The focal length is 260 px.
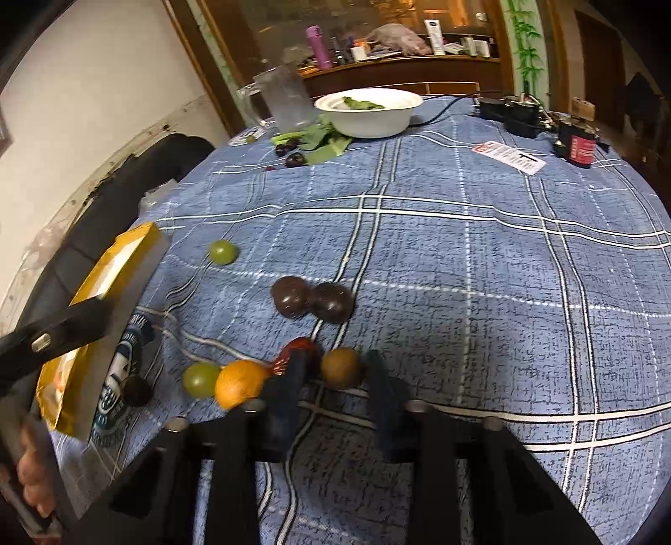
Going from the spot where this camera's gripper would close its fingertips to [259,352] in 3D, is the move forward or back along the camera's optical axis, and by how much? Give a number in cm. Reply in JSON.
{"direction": "forward", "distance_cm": 2.6}

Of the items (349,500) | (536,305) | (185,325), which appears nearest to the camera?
(349,500)

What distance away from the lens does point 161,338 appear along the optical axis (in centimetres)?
19.3

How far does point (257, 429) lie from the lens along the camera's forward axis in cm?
7.1

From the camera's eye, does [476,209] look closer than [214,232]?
Yes

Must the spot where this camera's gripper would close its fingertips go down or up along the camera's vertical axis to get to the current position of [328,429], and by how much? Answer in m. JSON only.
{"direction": "down", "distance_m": 0.033}

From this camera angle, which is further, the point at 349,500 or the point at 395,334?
the point at 395,334

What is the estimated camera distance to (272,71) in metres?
0.307

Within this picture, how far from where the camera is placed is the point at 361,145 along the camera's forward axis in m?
0.302

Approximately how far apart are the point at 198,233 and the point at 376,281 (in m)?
0.238

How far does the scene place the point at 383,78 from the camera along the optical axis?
72.4 centimetres

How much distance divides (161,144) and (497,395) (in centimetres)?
151.2

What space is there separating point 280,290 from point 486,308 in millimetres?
124

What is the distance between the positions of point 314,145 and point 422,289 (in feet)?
0.957

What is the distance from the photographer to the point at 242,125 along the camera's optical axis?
1.305 metres

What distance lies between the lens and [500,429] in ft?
0.197

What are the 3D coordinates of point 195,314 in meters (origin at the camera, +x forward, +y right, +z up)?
(0.197, -0.115, -0.021)

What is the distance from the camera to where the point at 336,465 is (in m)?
0.102

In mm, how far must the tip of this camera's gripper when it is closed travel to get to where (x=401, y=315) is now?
47

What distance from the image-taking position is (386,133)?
0.288m

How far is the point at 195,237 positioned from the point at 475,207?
303 mm

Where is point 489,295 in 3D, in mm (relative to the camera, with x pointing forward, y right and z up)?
(132, 93, -4)

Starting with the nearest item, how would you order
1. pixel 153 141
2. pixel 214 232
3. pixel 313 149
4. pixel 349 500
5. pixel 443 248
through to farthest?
pixel 349 500 → pixel 443 248 → pixel 214 232 → pixel 313 149 → pixel 153 141

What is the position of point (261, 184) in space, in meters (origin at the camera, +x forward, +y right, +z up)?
(0.290, -0.086, 0.129)

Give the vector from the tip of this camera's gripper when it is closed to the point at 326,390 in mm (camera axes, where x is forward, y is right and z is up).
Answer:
(0, -4, -17)

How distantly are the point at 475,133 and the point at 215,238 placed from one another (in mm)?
362

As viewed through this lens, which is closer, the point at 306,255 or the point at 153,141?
the point at 306,255
